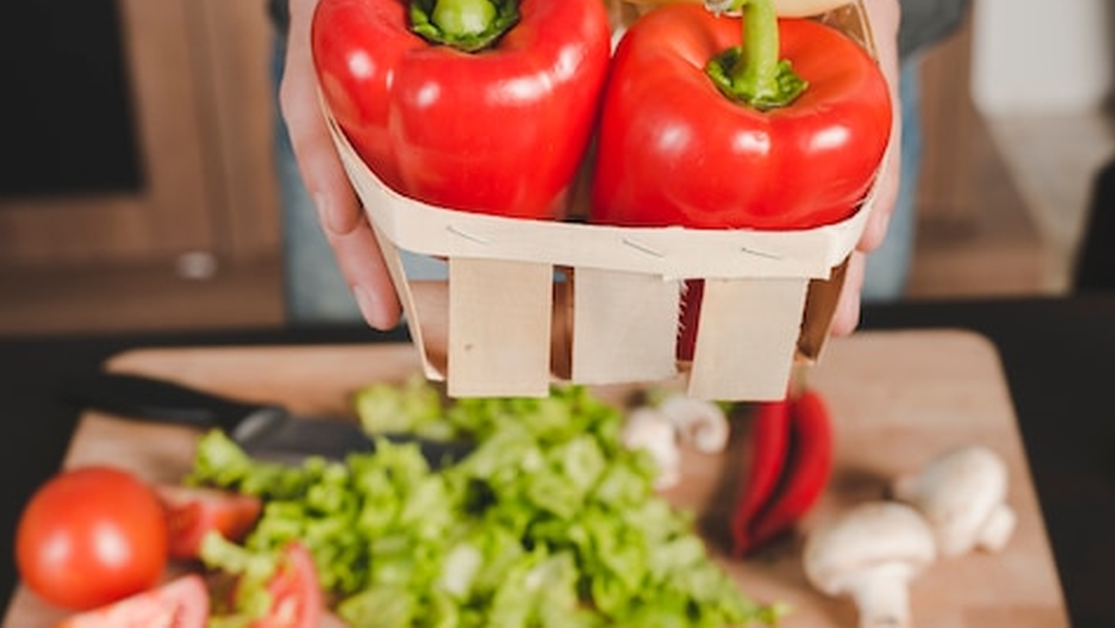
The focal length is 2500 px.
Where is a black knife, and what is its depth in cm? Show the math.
Position in the image: (237, 420)
Edge pixels: (69, 387), (457, 458)
Size in the image = sqrt((457 - 69)^2 + (458 - 387)^2) = 394 px
Real size: about 17.1 cm
Distance from the camera = focal length * real size / size in the image = 2500 * 17.1 / 394 = 108.5 cm
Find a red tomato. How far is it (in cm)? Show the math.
Position in the image: (92, 537)
Edge pixels: (17, 563), (162, 514)
Size in the image = sqrt((162 - 17)^2 + (563 - 514)^2) = 153 px
Real size: about 6.0 cm
Distance from the camera = focal length * real size / size in the image = 2500 * 6.0 / 153 = 98.0 cm
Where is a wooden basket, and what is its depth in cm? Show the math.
Position in the image: (607, 294)
Edge pixels: (392, 280), (837, 303)
Size in the image = sqrt((837 - 392)^2 + (303 - 280)^2) = 446 px
Real size: about 13.8 cm
Distance from the camera = focal length * real size / size in the image = 2500 * 13.8 / 446 = 77.4 cm
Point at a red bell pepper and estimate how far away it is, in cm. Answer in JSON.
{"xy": [467, 62], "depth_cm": 76.6}
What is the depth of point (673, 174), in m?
0.769
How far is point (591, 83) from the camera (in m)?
0.783
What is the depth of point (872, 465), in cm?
107.9
